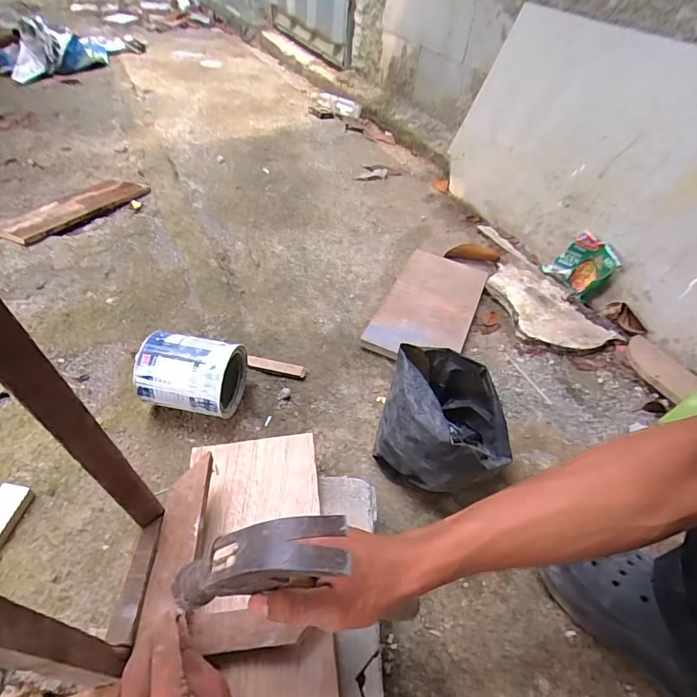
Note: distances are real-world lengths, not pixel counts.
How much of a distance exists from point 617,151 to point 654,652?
39.13 inches

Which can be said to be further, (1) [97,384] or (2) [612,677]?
(1) [97,384]

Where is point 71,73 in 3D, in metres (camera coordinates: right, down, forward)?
(-1.040, -1.032, 1.628)

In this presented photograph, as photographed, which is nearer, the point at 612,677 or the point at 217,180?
the point at 612,677

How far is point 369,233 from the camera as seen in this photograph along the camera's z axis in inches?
42.64

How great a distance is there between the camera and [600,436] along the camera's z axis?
2.282 ft

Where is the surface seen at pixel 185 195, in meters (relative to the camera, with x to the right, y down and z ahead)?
(-0.419, -0.395, 1.116)

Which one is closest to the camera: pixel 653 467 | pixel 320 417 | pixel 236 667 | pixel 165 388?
pixel 653 467

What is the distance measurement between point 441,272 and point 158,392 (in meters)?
0.631

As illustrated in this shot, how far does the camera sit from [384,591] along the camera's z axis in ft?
1.016

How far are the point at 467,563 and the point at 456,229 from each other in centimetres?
97.7

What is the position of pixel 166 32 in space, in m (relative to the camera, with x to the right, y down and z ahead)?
(-0.916, -1.591, 2.178)

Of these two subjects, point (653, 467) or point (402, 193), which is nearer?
point (653, 467)

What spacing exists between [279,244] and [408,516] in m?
0.676

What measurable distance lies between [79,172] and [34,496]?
98.4 cm

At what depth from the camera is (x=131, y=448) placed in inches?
24.37

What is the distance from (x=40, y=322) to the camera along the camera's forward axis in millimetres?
764

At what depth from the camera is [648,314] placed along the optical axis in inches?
34.48

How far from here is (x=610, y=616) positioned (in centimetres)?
46.3

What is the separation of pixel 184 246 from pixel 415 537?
83.9cm

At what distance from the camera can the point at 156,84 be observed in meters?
1.631

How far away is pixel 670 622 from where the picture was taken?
41.9cm

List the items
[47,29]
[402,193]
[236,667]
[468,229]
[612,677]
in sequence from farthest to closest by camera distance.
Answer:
[47,29], [402,193], [468,229], [612,677], [236,667]
